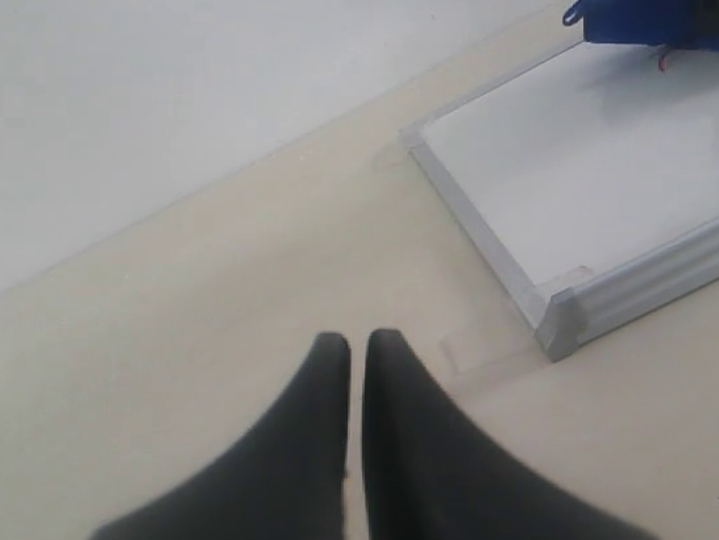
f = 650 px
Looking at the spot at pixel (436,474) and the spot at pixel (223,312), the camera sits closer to the spot at pixel (436,474).
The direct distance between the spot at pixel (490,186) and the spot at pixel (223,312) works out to 22 cm.
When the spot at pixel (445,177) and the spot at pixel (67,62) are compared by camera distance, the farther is the spot at pixel (67,62).
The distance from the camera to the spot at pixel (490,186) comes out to 45 cm.
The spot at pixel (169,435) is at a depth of 43 cm.
